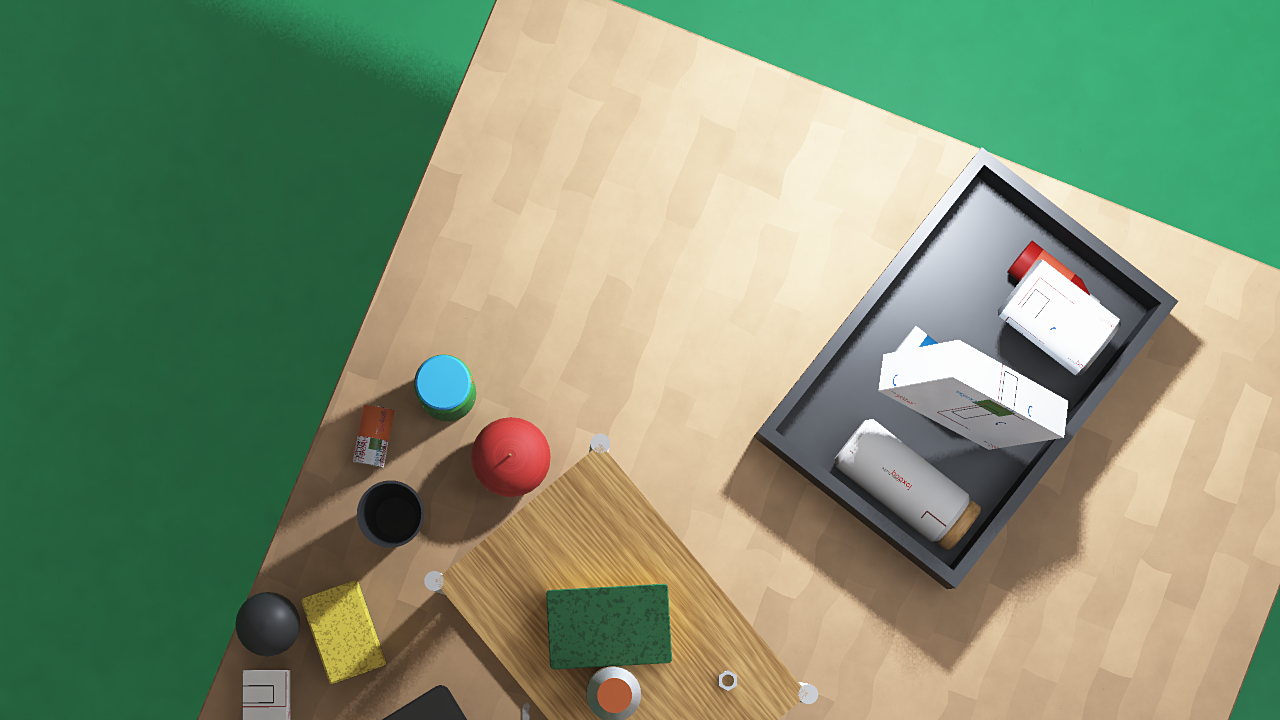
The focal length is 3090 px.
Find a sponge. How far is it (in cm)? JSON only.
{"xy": [609, 626], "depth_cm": 274.7}
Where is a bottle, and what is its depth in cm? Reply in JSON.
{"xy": [613, 693], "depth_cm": 266.1}
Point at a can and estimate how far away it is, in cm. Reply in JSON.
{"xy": [1059, 318], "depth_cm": 318.1}
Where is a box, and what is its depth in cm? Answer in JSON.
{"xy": [973, 395], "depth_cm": 308.3}
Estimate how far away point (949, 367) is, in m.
3.053
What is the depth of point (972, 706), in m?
3.254
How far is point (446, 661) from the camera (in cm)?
324.3
